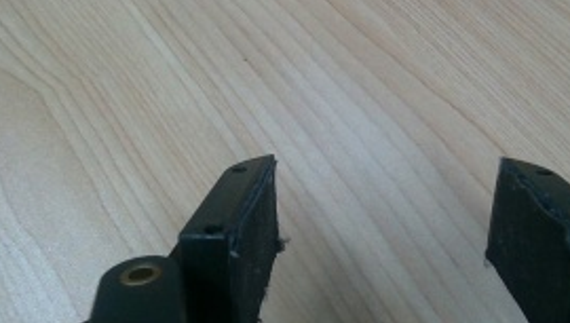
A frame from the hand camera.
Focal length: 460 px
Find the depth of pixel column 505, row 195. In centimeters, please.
9.1 cm
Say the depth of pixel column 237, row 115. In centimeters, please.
16.1 cm
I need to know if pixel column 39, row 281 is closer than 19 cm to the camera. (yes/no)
yes
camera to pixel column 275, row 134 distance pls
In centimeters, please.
15.8 cm
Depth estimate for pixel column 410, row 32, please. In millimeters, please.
179 mm
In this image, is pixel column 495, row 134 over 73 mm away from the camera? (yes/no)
yes
